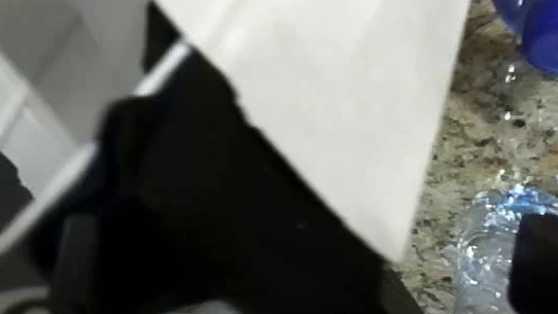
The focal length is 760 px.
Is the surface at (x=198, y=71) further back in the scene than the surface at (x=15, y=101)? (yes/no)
no
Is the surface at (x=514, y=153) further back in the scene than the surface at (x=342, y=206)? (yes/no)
yes
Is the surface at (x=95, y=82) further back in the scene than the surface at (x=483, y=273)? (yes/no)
no
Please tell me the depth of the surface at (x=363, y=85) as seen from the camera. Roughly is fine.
It's roughly 204 millimetres from the lens.
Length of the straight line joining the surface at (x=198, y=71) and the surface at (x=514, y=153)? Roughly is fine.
Estimated: 340 millimetres.
